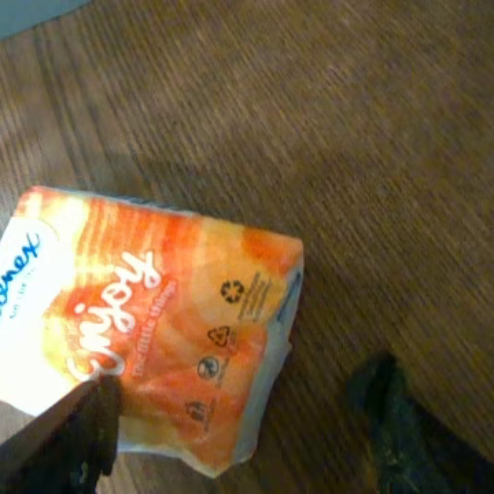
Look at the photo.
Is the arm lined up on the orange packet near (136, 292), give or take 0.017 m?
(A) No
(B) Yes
A
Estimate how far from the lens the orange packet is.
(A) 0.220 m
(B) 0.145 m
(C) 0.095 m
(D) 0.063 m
C
